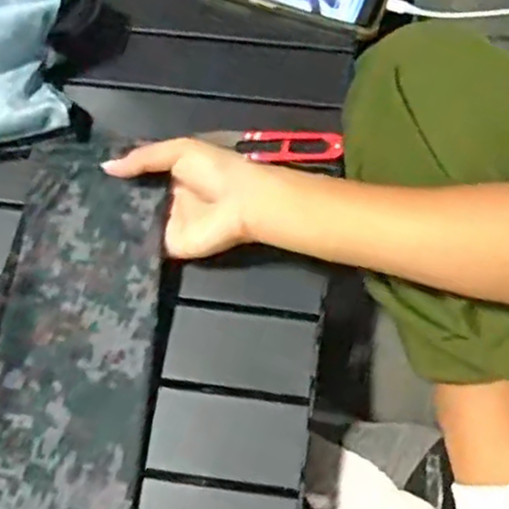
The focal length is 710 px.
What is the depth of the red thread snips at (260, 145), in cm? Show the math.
Endpoints: (194, 137), (342, 141)
True size ≈ 11.6 cm
Size in pixels = sqrt((342 - 194)^2 + (141 - 137)^2) = 148 px
Distance = focal length * true size / size in pixels = 710 * 11.6 / 148 = 55.6 cm
